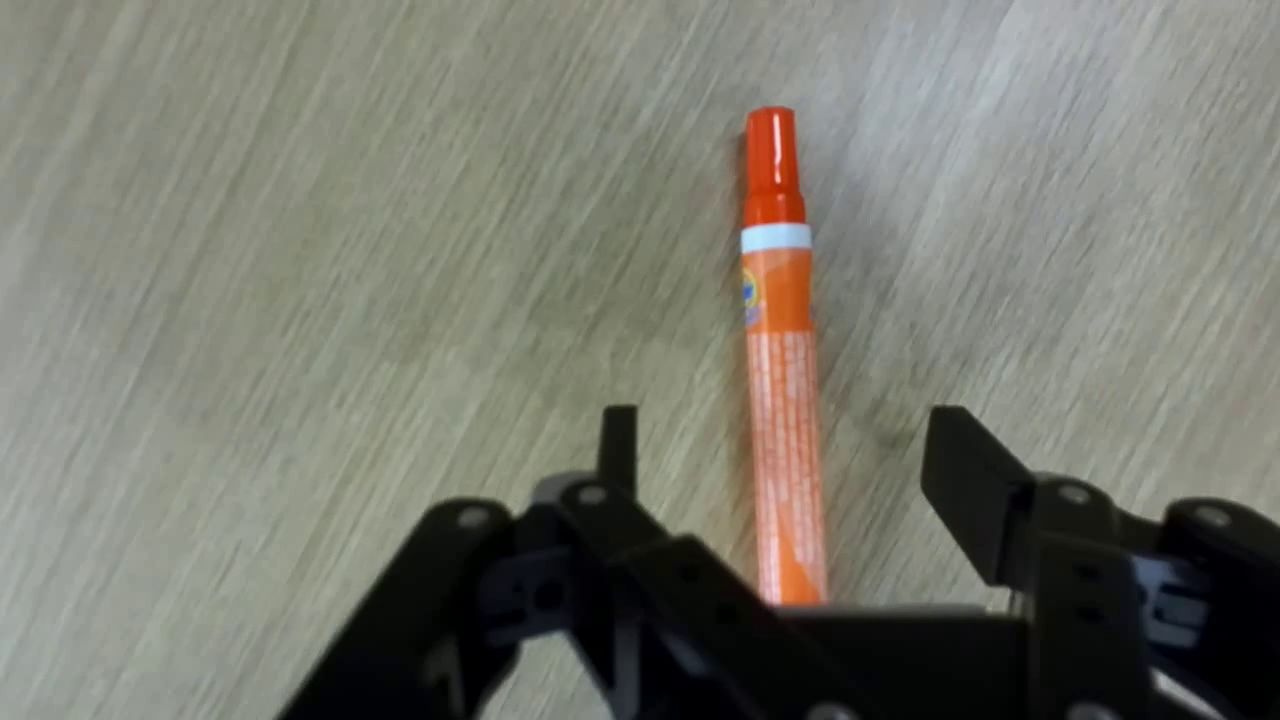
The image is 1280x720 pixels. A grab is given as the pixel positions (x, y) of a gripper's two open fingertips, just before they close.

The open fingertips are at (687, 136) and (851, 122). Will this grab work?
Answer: No

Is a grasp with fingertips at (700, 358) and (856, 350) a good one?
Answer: Yes

